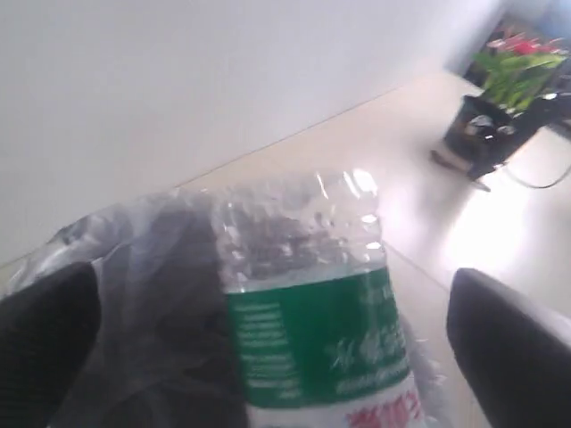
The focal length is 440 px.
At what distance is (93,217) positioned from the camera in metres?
0.30

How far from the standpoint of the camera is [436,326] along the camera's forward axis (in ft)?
2.13

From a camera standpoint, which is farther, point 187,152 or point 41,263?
point 187,152

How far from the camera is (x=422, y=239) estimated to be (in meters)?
0.80

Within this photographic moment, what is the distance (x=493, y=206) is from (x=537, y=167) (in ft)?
1.16

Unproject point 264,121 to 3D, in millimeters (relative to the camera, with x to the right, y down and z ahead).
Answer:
(-34, -129, 779)

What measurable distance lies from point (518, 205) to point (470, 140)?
188 millimetres

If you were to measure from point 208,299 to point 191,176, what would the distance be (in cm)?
34.3

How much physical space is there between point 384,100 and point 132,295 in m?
1.06

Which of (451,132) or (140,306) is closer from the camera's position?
(140,306)

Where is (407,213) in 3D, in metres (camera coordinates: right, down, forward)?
(0.239, 0.037, 0.851)

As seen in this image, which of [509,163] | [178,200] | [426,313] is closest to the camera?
[178,200]

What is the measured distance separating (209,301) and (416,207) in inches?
22.84

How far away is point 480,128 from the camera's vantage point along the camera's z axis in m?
0.99

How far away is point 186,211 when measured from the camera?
34.1 cm

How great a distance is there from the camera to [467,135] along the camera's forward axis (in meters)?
1.02

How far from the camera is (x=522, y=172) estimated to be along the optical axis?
1.17m

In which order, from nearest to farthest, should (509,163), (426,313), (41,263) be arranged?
1. (41,263)
2. (426,313)
3. (509,163)

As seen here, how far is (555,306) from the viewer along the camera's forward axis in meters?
0.78

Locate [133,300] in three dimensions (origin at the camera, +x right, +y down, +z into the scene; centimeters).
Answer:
(-11.9, 8.4, 34.9)

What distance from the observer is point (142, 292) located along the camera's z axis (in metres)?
0.35

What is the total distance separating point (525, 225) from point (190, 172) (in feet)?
2.39

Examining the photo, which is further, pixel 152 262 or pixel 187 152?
pixel 187 152
